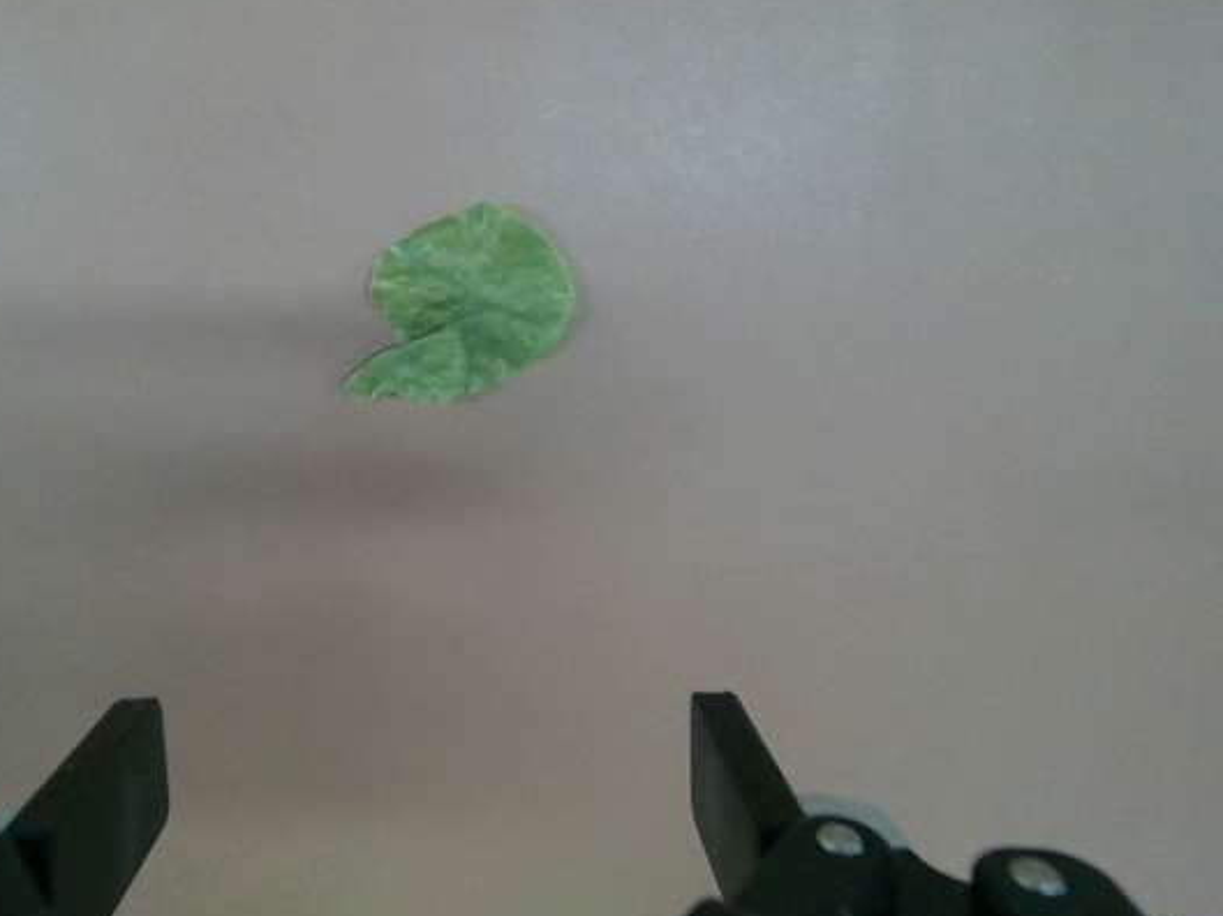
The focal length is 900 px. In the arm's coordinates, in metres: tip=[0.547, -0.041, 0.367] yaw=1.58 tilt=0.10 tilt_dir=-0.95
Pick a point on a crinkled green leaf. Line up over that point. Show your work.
Crinkled green leaf: pixel (475, 294)
Going straight down, the gripper lands at: (516, 372)
Gap right in the image ≈ -0.024 m
Gap up in the image ≈ 0.045 m
Image right, in the arm's axes = (cos(yaw), sin(yaw)) = (cos(1.58), sin(1.58)) = (-0.009, 1.000)
Image up, in the arm's axes = (-sin(yaw), cos(yaw)) = (-1.000, -0.009)
Move = gap right · image right + gap up · image up = -0.024 · (-0.009, 1.000) + 0.045 · (-1.000, -0.009) = (-0.045, -0.024) m
Goal = tip + move = (0.547, -0.041) + (-0.045, -0.024) = (0.502, -0.065) m
Distance to move = √((-0.045)² + (-0.024)²) = 0.051 m
Lined up before the move (within 0.02 m)? 0.051 ≥ 0.02, so no
